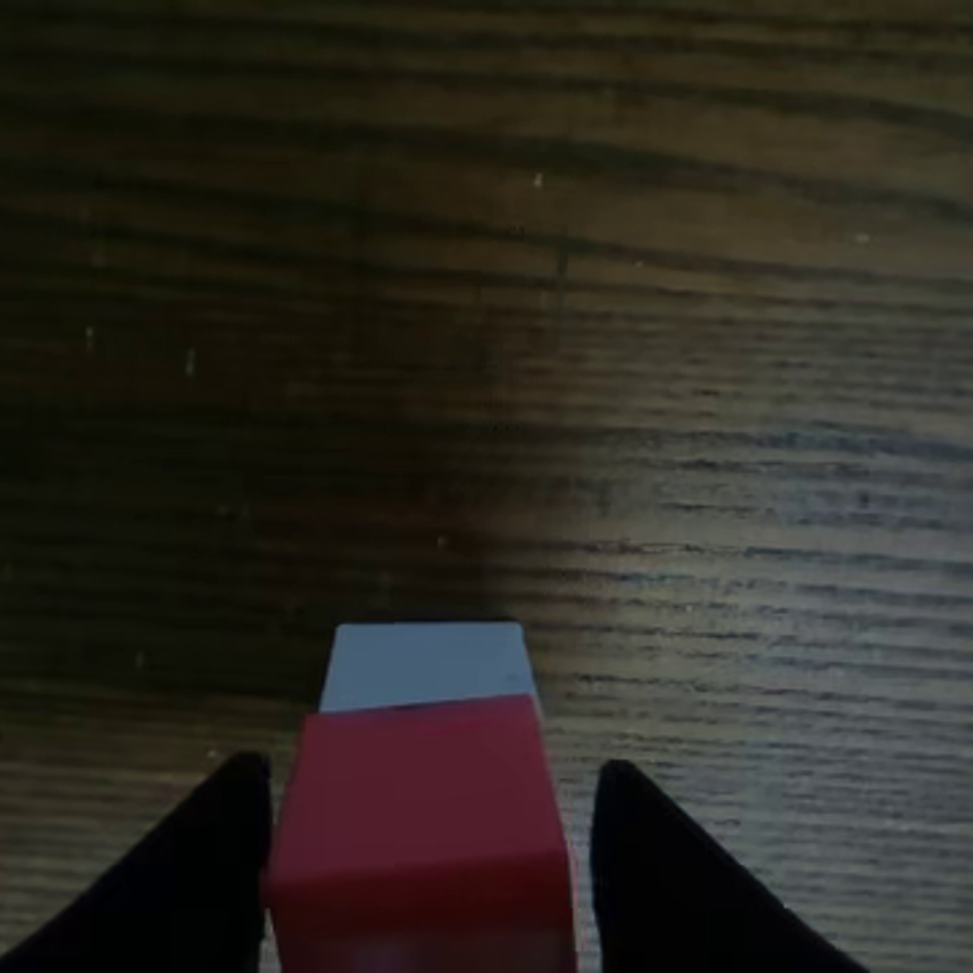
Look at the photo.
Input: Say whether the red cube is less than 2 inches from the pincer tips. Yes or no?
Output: Yes
